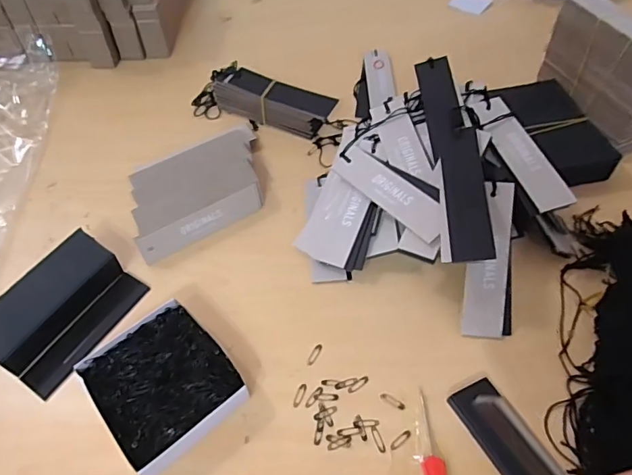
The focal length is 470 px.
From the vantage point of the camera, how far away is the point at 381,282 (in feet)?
1.402

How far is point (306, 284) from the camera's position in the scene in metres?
0.425

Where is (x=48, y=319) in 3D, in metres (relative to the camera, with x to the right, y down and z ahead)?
(-0.224, 0.068, 0.376)

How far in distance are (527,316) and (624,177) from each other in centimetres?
20.0

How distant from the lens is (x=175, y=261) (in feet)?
1.446

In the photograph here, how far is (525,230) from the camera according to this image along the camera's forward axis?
0.452m

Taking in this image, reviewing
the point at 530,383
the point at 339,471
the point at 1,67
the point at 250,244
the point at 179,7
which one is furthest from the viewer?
the point at 179,7

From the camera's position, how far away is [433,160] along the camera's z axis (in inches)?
16.85

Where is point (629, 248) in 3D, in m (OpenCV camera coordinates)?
(0.252, 0.010, 0.404)

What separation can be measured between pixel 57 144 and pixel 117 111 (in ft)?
0.285

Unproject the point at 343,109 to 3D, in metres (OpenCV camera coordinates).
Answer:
(0.031, -0.152, 0.574)

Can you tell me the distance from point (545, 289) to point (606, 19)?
0.270 m

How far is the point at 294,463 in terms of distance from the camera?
13.26 inches

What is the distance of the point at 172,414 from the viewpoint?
335mm

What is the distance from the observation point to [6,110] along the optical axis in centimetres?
55.8

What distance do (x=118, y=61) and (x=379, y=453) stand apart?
58.3 centimetres

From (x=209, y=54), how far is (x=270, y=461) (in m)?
0.548

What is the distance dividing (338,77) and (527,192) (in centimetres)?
30.1

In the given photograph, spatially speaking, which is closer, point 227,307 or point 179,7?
point 227,307

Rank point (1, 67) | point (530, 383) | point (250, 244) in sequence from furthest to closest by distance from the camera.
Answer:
1. point (1, 67)
2. point (250, 244)
3. point (530, 383)

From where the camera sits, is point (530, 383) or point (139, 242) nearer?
point (530, 383)

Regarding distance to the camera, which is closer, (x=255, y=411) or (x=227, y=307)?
(x=255, y=411)

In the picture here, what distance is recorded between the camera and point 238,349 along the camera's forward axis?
1.275ft
